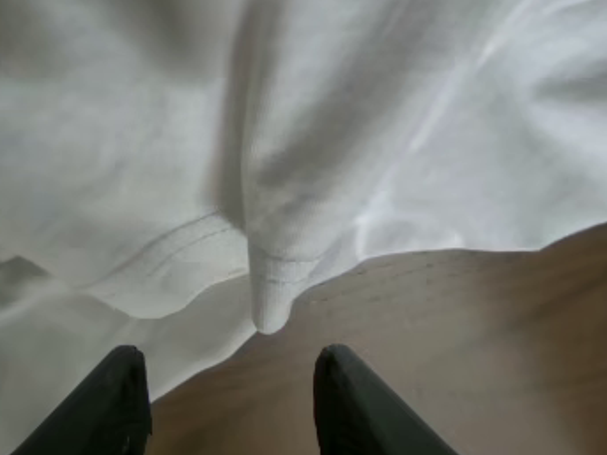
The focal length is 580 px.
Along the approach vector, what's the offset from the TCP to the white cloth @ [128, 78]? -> About 74 mm.
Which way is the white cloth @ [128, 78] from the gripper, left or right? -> Left.
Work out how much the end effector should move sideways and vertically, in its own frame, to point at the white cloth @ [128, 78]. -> Left 26 mm; up 28 mm.
